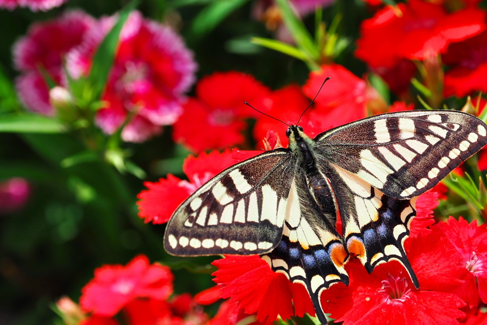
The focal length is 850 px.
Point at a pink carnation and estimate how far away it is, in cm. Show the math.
Location: (139, 75)
Endpoints: (116, 16), (157, 132)
Size in pixels = √((157 − 116)² + (132 − 16)²) = 123 px
Actual size ≈ 3.5 cm
Depth = focal length × actual size / size in pixels = 850 × 3.5 / 123 = 24.2 cm
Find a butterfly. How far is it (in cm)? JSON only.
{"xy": [327, 194], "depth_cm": 17.1}
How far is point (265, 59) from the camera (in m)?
0.275
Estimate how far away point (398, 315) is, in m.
0.153
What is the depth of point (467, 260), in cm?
15.9
